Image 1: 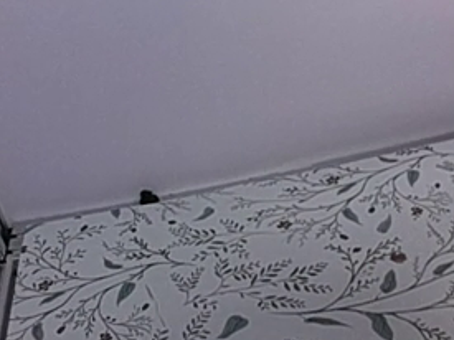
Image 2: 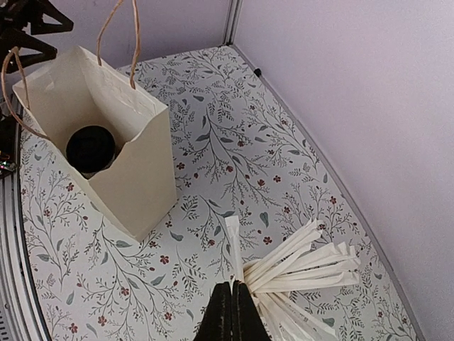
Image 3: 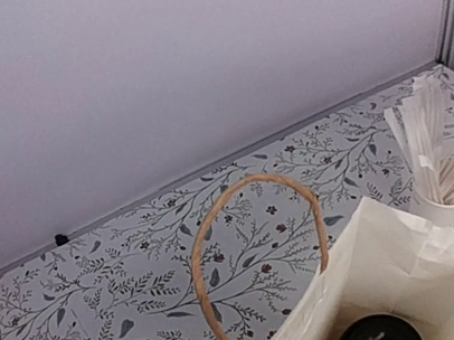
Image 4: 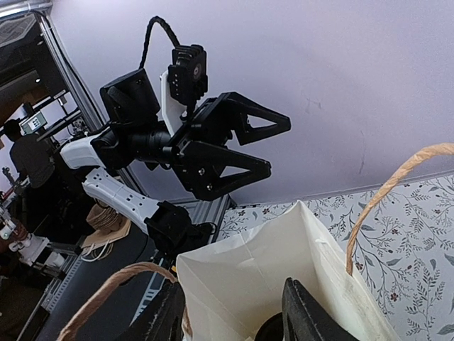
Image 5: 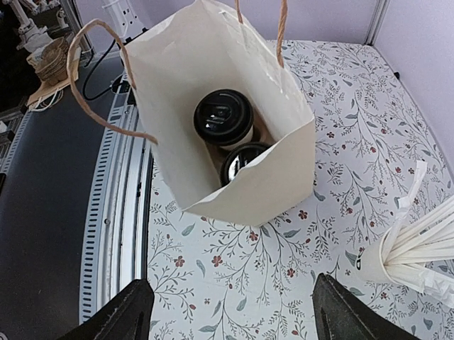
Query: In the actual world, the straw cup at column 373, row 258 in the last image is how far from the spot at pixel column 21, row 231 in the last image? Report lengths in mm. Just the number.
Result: 692
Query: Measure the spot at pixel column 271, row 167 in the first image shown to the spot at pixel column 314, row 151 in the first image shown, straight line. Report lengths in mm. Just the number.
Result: 57
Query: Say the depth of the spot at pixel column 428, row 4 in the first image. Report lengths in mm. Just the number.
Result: 607
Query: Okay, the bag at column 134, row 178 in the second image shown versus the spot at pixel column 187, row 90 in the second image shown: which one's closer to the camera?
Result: bag at column 134, row 178 in the second image shown
